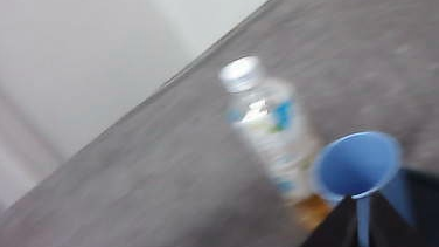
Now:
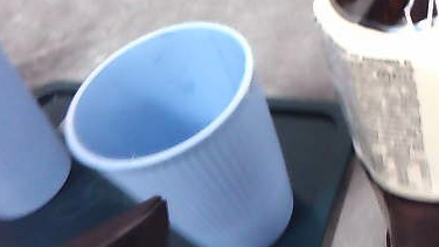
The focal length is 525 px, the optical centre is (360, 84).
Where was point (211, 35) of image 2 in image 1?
out of view
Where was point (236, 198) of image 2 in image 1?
out of view
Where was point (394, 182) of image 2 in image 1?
out of view
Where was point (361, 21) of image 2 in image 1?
out of view
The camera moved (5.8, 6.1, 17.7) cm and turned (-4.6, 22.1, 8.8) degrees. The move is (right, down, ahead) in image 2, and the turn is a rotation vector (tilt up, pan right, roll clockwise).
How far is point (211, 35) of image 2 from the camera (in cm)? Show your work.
In image 1: out of view, so can't triangulate
Estimated depth ≈ 26.1 cm
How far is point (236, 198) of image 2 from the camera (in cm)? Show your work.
In image 1: out of view, so can't triangulate
Estimated depth ≈ 24.3 cm
